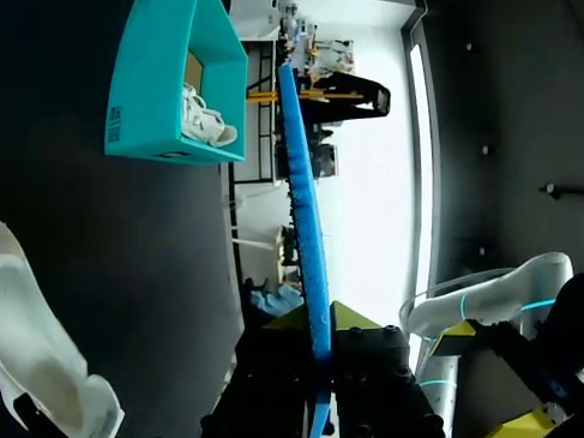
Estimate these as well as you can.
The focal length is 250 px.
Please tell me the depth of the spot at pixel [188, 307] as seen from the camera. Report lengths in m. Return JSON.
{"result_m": 0.558}
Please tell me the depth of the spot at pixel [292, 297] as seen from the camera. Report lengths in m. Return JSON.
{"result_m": 2.428}
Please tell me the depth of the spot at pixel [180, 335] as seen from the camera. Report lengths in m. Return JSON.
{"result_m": 0.491}
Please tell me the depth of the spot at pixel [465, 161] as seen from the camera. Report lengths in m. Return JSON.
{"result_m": 2.633}
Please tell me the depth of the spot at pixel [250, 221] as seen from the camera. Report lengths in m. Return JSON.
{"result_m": 3.218}
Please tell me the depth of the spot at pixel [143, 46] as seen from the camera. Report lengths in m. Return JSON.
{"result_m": 0.261}
